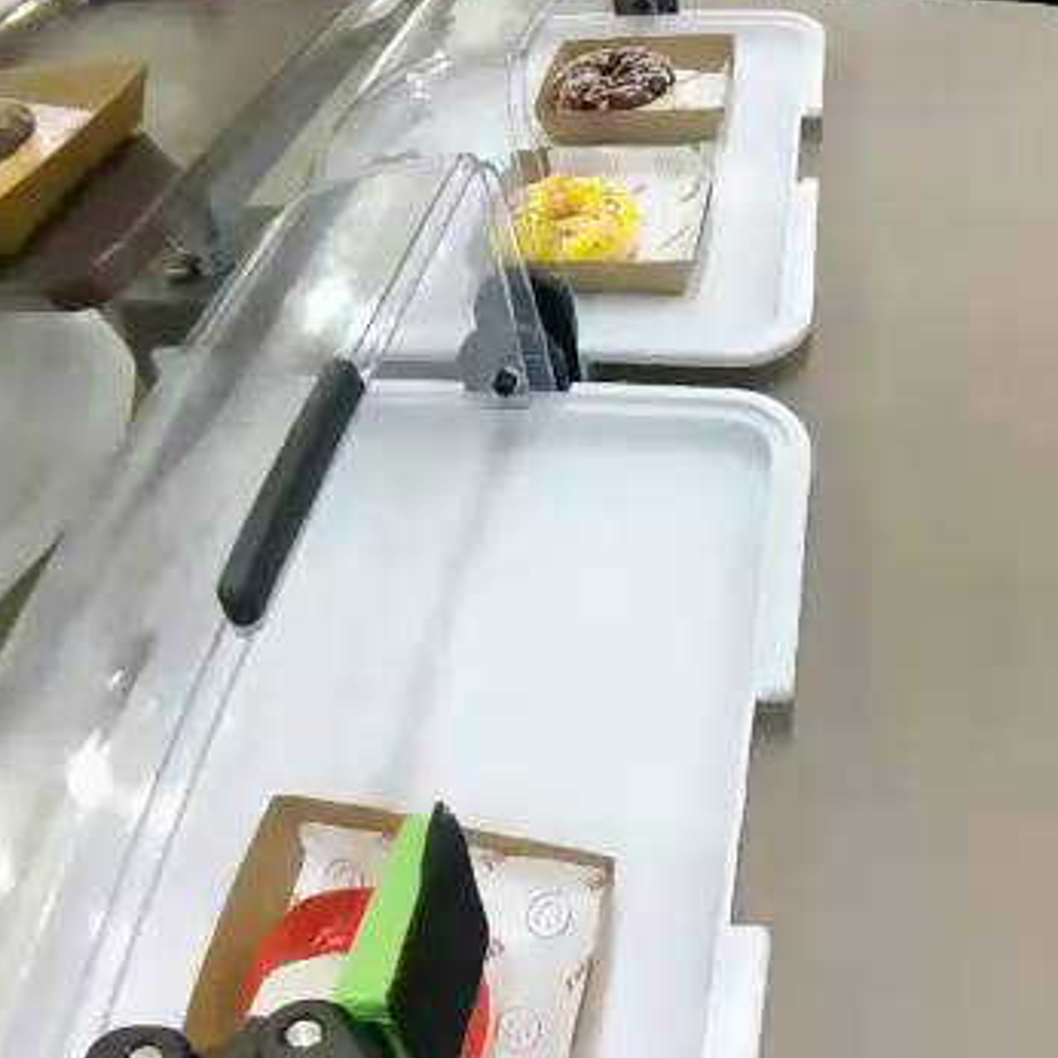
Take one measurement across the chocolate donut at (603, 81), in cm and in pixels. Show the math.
Physical size ≈ 8.6 cm
Edge pixels: (559, 85), (674, 72)
Size in pixels = √((674 − 559)² + (85 − 72)²) = 116 px
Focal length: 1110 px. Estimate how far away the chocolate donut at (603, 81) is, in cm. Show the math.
Distance = focal length × physical size ÷ size in pixels = 1110 × 8.6 ÷ 116 = 82.3 cm
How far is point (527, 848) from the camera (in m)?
0.41
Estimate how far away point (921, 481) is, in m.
0.55
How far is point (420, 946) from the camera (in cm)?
11.1
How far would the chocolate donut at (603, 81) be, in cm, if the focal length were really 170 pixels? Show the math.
Distance = focal length × physical size ÷ size in pixels = 170 × 8.6 ÷ 116 = 12.6 cm
